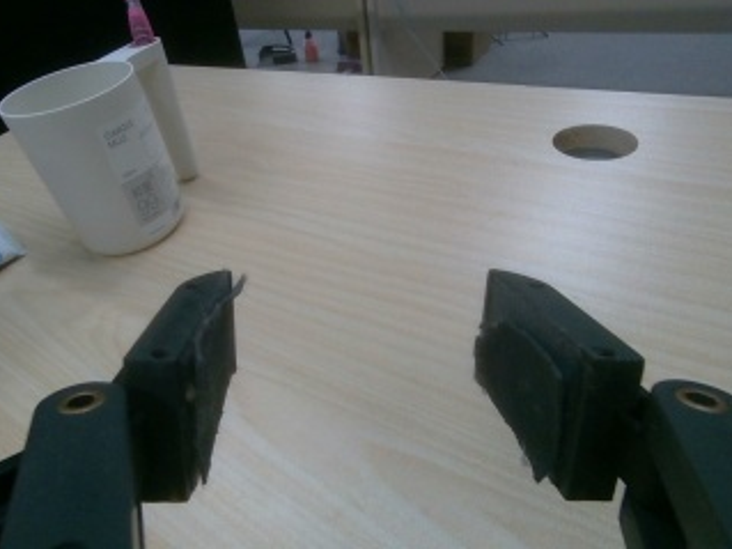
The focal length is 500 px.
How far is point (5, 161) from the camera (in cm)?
46.7
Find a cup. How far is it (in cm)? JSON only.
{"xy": [76, 116], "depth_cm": 25.2}
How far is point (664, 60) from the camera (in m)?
1.891
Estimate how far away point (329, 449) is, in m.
0.192
